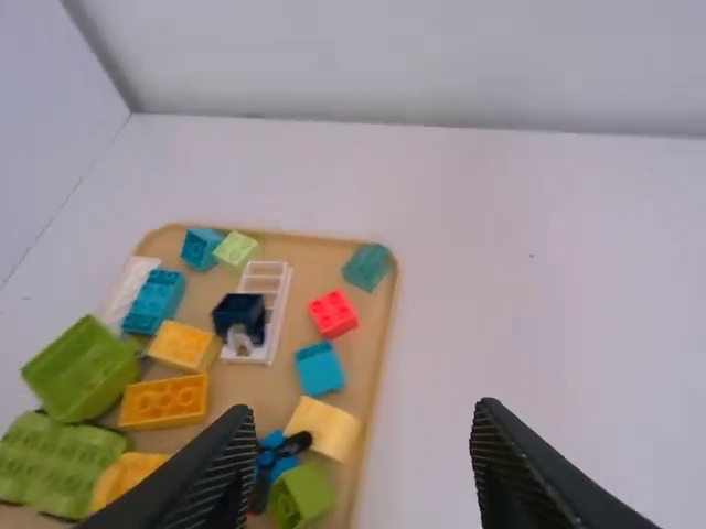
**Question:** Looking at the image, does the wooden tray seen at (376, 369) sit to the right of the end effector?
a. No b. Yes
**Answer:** b

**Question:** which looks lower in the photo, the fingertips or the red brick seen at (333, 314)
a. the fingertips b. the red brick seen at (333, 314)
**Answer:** a

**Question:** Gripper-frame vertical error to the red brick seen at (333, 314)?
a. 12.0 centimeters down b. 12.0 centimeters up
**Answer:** a

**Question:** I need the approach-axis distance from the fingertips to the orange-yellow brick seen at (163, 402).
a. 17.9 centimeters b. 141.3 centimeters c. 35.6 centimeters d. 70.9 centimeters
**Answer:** a

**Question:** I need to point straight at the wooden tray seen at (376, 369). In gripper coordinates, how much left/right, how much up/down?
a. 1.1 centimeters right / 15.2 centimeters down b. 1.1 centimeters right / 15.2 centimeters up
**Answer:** a

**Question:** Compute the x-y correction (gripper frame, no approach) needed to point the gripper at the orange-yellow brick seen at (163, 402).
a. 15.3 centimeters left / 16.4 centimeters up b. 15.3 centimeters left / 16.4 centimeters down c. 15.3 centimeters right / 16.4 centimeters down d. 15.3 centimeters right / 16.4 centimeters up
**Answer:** b

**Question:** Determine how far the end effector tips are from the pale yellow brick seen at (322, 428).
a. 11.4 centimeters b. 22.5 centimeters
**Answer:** b

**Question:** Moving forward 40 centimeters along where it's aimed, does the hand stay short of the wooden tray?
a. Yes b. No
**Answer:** b

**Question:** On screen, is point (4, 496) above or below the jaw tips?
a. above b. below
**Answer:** b

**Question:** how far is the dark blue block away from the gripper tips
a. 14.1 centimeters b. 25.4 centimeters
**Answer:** b

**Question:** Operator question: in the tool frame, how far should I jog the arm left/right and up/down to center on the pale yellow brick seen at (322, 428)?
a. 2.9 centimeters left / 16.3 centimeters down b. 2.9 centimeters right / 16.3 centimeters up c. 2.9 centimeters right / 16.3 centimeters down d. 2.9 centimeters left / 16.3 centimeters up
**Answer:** a

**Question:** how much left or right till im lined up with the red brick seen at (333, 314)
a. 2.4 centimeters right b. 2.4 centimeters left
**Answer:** b

